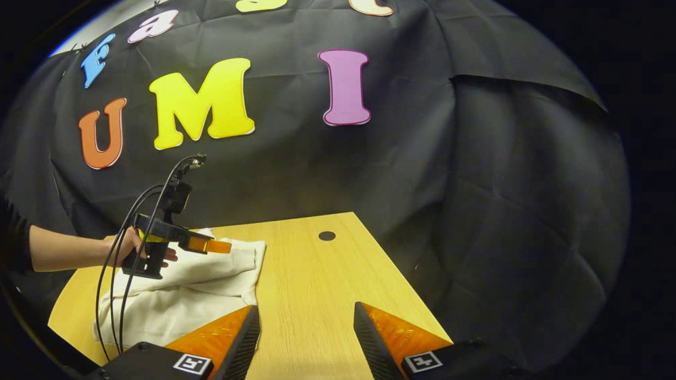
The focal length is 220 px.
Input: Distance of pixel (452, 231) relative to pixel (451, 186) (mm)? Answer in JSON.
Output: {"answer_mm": 193}
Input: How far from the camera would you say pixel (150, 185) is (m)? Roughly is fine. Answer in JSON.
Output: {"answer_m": 0.58}
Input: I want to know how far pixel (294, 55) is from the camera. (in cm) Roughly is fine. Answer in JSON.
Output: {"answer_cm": 57}
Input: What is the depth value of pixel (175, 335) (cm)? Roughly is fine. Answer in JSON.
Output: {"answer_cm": 24}
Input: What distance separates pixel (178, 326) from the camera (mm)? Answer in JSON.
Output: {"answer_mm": 260}
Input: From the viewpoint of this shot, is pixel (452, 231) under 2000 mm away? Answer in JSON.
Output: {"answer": true}
